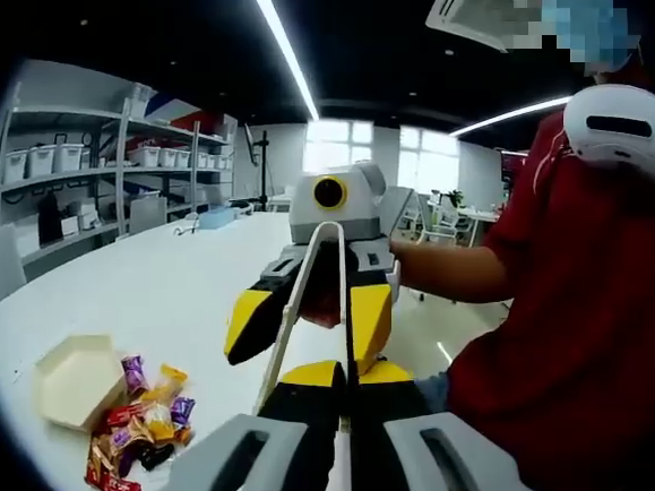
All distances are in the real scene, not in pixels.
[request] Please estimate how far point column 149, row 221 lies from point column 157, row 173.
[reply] 1.01 meters
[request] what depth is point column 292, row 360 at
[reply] 0.32 meters
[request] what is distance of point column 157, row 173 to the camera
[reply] 2.49 meters
